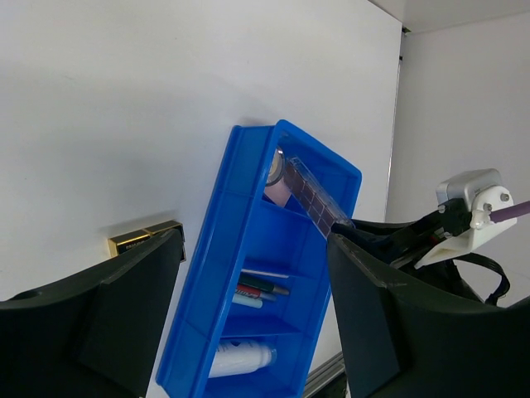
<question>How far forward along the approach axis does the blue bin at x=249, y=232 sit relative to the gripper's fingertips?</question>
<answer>About 114 millimeters along the axis.</answer>
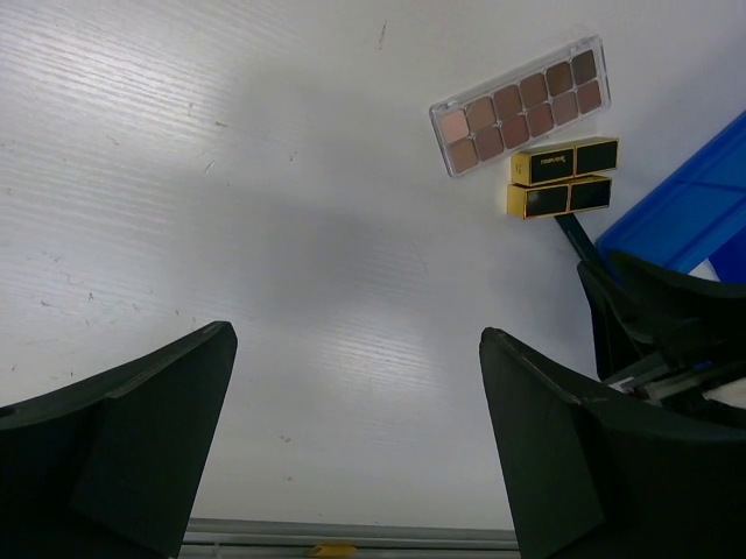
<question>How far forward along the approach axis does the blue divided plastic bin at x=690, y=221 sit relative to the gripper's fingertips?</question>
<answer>About 162 millimeters along the axis.</answer>
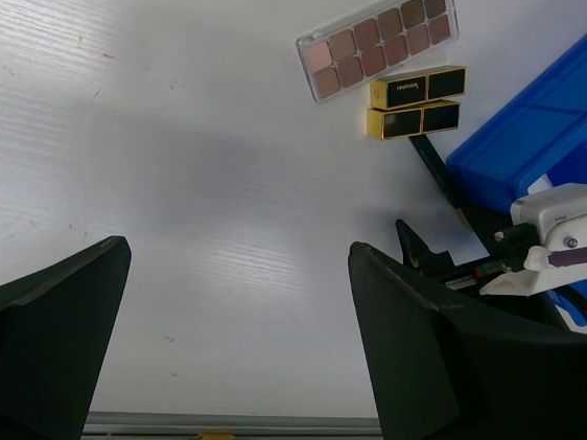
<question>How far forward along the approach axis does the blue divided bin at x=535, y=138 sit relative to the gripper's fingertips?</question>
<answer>About 169 millimeters along the axis.</answer>
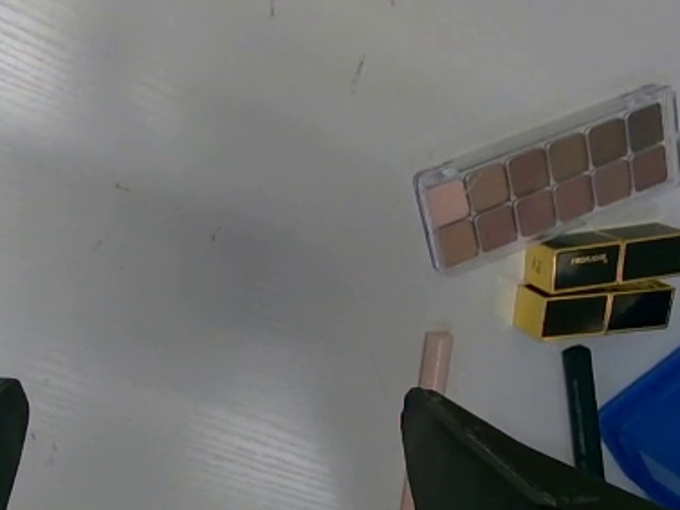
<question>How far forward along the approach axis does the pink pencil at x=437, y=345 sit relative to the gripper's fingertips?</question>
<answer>About 136 millimeters along the axis.</answer>
